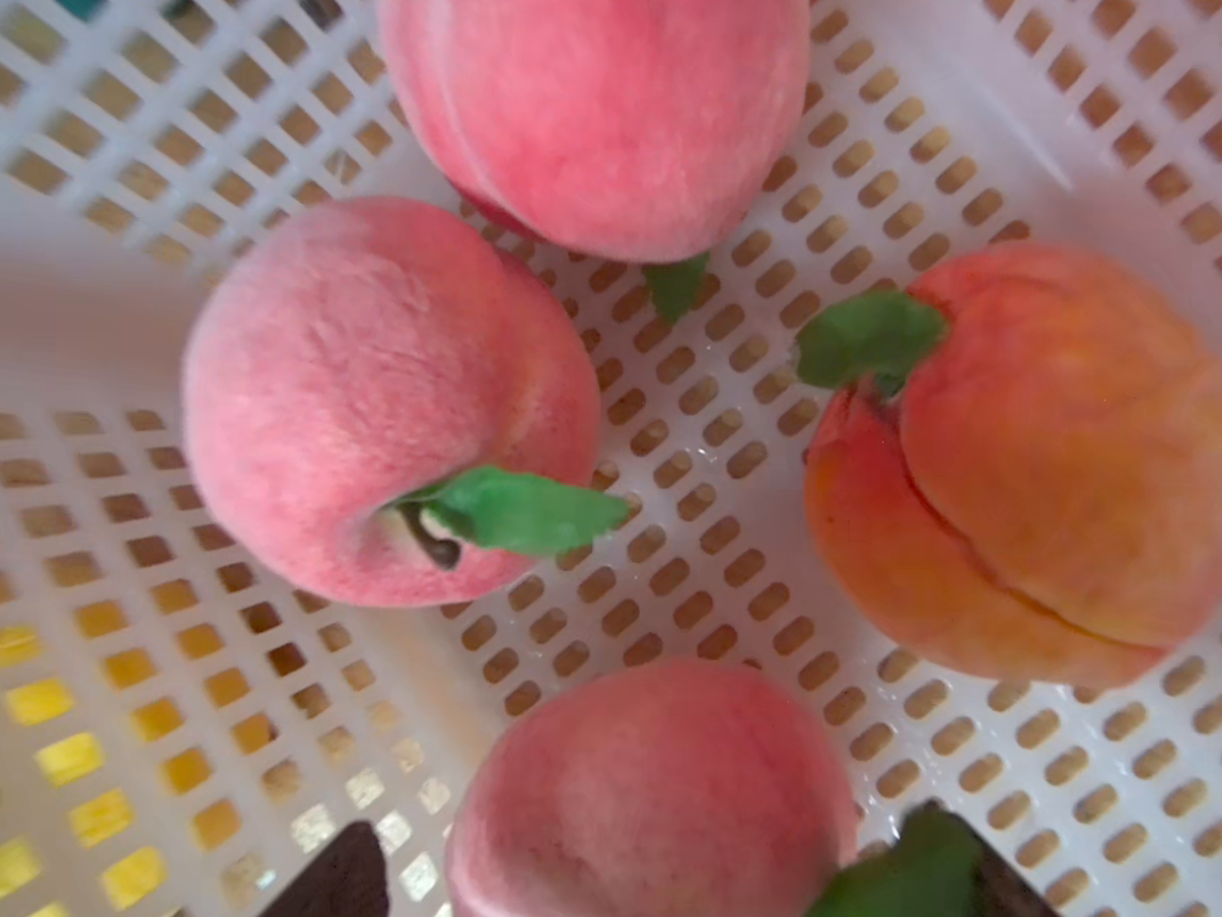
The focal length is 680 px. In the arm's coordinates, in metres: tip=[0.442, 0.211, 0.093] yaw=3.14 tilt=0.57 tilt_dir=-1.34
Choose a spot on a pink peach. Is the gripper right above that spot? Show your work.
Pink peach: at (625, 768)
Where the gripper would land: (656, 857)
Gap right in the picture ≈ -0.004 m
Gap up in the picture ≈ 0.011 m
Picture right, in the arm's axes = (cos(yaw), sin(yaw)) = (cos(3.14), sin(3.14)) = (-1.000, 0.002)
Picture up, in the arm's axes = (-sin(yaw), cos(yaw)) = (-0.002, -1.000)
Move = gap right × picture right + gap up × picture up = -0.004 × (-1.000, 0.002) + 0.011 × (-0.002, -1.000) = (0.004, -0.011) m
Target = tip + move = (0.442, 0.211) + (0.004, -0.011) = (0.446, 0.200) m
Length of the move = √(0.004² + (-0.011)²) = 0.012 m
Lined up (within 0.02 m)? 0.012 < 0.02, so yes
